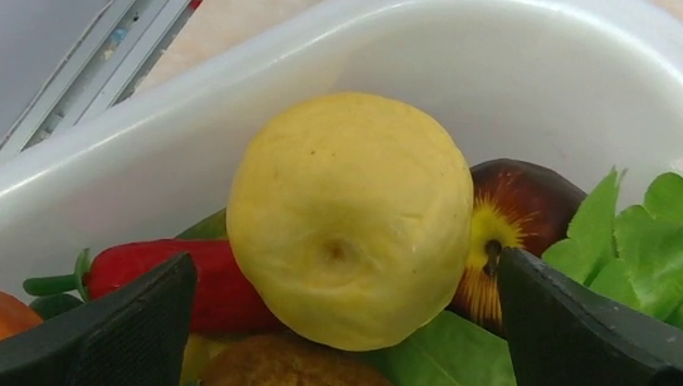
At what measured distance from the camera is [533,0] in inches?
5.51

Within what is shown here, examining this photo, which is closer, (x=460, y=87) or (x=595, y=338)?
(x=595, y=338)

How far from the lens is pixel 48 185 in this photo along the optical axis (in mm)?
135

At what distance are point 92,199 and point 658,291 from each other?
0.544ft

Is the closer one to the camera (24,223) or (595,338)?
(595,338)

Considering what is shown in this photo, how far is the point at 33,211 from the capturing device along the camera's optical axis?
137 millimetres

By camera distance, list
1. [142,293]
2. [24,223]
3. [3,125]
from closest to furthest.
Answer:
[142,293] → [24,223] → [3,125]

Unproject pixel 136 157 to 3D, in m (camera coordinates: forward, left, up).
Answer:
(0.141, 0.053, 0.009)

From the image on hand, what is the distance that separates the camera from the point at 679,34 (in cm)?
14.1

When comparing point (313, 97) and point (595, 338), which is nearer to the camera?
point (595, 338)

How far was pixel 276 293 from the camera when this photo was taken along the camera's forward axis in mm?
136

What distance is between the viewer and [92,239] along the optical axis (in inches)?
6.39

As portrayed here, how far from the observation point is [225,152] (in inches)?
6.19

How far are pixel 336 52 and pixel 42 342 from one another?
0.314 ft

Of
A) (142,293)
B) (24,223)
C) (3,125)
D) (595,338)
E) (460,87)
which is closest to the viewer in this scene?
(595,338)

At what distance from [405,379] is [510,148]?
0.083m

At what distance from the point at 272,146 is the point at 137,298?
0.163 feet

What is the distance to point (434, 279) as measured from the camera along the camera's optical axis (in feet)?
0.455

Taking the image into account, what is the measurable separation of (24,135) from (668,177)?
0.311 m

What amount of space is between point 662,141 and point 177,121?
0.438 feet

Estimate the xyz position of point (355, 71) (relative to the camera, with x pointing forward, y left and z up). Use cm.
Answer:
(14.9, -0.4, 3.4)

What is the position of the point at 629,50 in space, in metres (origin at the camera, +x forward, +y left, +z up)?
(0.141, -0.076, 0.037)

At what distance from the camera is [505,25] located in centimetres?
14.5
